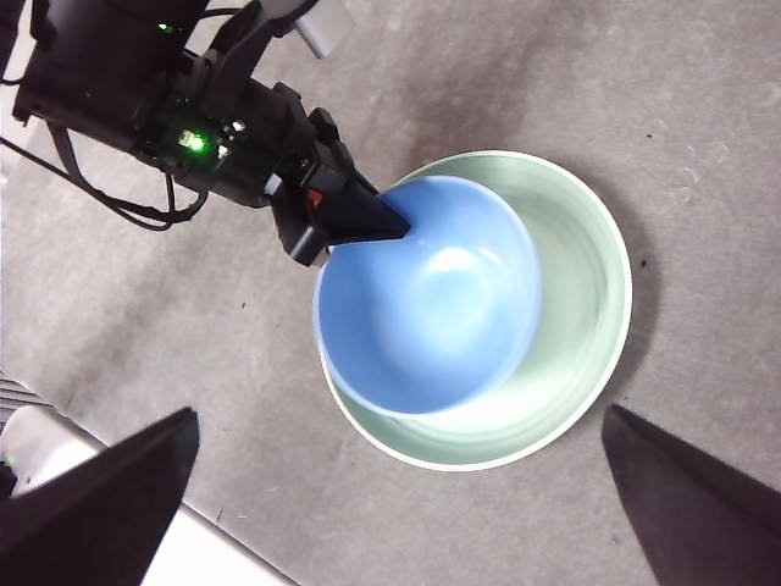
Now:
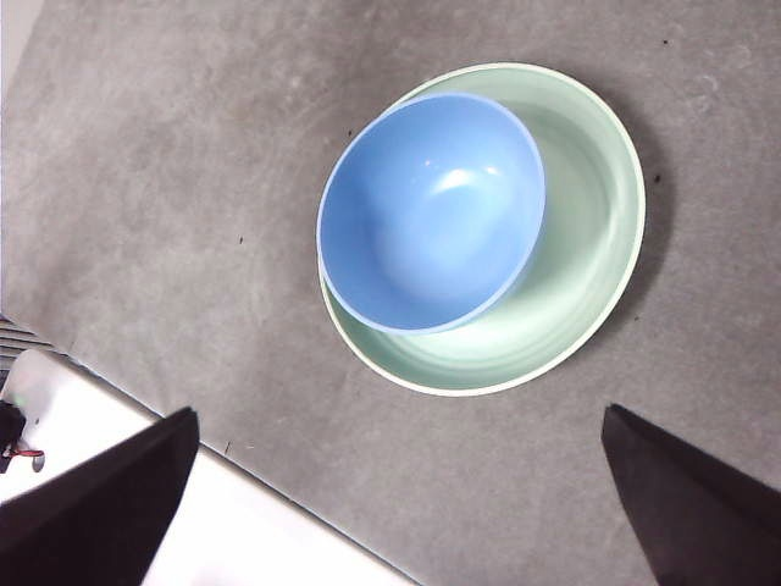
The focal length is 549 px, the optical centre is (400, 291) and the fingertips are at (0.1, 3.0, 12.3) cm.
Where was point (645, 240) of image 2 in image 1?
[633, 321]
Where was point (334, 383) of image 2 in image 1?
[329, 453]
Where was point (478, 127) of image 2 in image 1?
[473, 212]
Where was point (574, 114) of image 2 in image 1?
[564, 200]
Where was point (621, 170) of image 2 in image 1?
[610, 255]
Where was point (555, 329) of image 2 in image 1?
[548, 407]
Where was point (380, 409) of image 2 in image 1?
[373, 481]
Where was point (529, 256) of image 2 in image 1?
[521, 341]
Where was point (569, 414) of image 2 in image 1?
[561, 492]
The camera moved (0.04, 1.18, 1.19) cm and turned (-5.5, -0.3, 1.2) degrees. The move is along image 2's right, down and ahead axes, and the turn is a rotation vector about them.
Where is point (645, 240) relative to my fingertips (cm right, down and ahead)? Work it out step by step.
In image 1: (633, 321)
Lens distortion: small
Without the rotation = (633, 321) rotated by (5.5, 0.3, -1.2) degrees = (636, 263)
Parallax in y = 263 - 240 = 23 px
Pixels from centre = 263 - 291 = -28 px
Depth = (focal length · move down - pixels from centre · move ahead) / parallax = (549 · 1.18 - (-28) · 1.19) / 23 = (647.82 - (-33.32)) / 23 = 681.14 / 23 = 29.6 cm
Right of the camera = (x - centre x) · depth / focal length = (645 - 400) · 29.6 / 549 = 13.2 cm
Down from the camera = (y - centre y) · depth / focal length = (240 - 291) · 29.6 / 549 = -2.7 cm
Offset = (right, down, depth) - fingertips = (13.2, -2.7, 29.6) - (0.1, 3.0, 12.3) = (13.1, -5.7, 17.3) cm
Would closing now pinch that exact spot? no
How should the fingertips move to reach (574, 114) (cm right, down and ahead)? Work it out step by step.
In image 1: (564, 200)
Lens distortion: small
Without the rotation = (564, 200) rotated by (5.5, 0.3, -1.2) degrees = (568, 141)
Parallax in y = 141 - 114 = 27 px
Pixels from centre = 141 - 291 = -150 px
Depth = (focal length · move down - pixels from centre · move ahead) / parallax = (549 · 1.18 - (-150) · 1.19) / 27 = (647.82 - (-178.5)) / 27 = 826.32 / 27 = 30.6 cm
Right of the camera = (x - centre x) · depth / focal length = (574 - 400) · 30.6 / 549 = 9.7 cm
Down from the camera = (y - centre y) · depth / focal length = (114 - 291) · 30.6 / 549 = -9.9 cm
Offset = (right, down, depth) - fingertips = (9.7, -9.9, 30.6) - (0.1, 3.0, 12.3) = (9.6, -12.9, 18.3) cm
Would closing now pinch that exact spot? no
